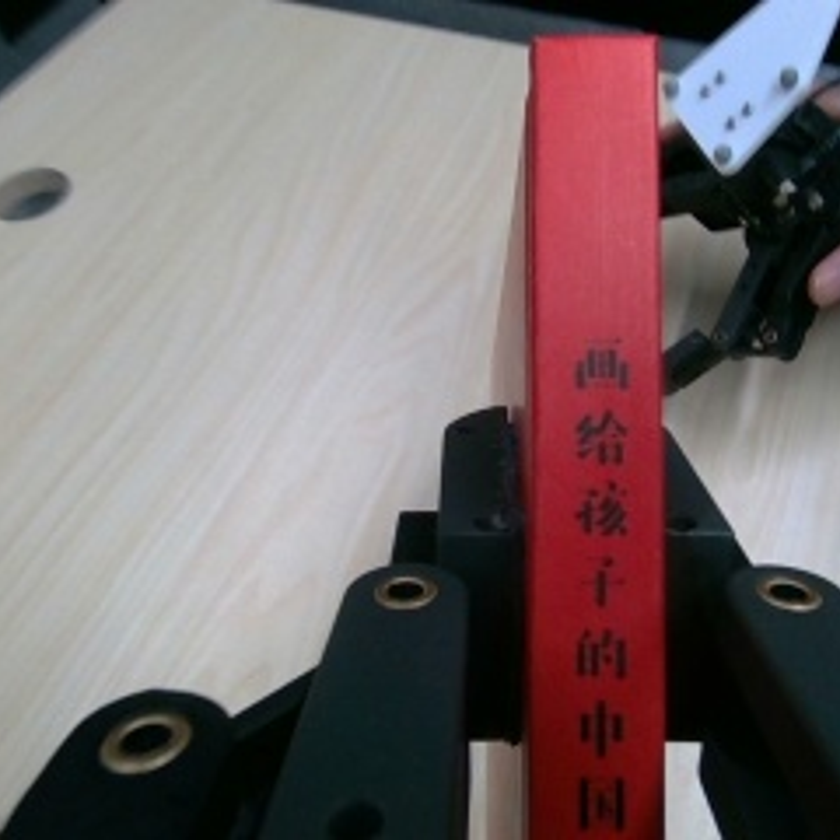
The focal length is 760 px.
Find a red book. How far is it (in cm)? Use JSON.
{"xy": [593, 404], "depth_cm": 7.2}
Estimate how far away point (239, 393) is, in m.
0.381
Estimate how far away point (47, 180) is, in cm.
47.5
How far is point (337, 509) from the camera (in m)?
0.344
